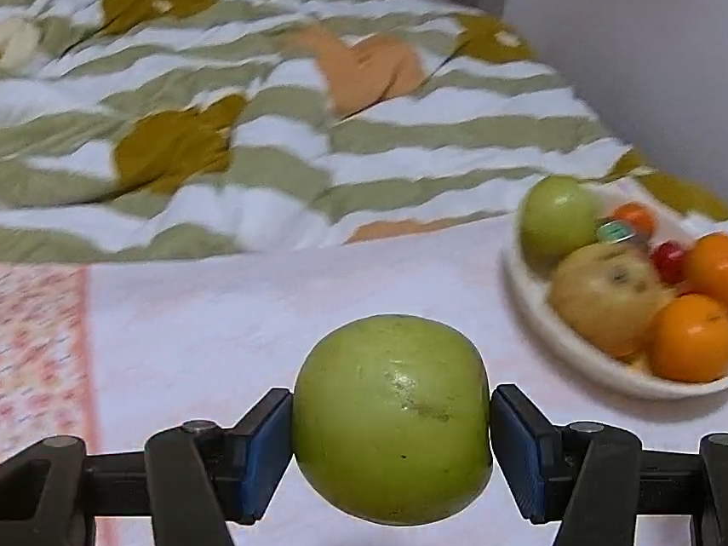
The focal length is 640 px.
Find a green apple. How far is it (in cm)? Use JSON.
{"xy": [392, 395], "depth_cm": 12.9}
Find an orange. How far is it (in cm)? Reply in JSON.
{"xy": [695, 341], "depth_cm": 35.7}
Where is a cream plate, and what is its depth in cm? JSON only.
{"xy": [610, 372], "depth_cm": 35.1}
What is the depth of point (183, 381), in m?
0.321
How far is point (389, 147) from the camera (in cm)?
87.4
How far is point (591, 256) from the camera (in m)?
0.374
